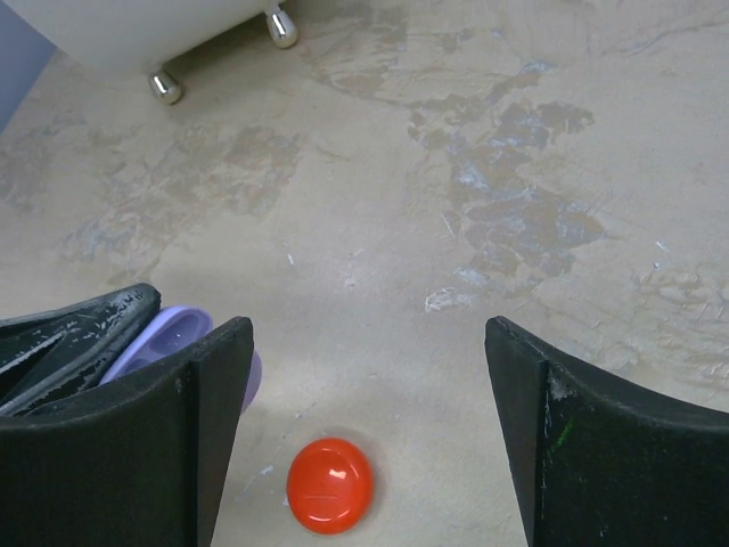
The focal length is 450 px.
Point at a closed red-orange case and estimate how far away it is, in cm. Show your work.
Location: (329, 486)
Edges: (287, 486), (373, 486)
Apparent span = 373 - 287 = 86 px
Actual span: about 4.8 cm
Depth = focal length * actual span / apparent span = 450 * 4.8 / 86 = 25.1 cm
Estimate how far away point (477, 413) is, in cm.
25.0
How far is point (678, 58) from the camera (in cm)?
29.6
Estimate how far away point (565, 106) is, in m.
0.306
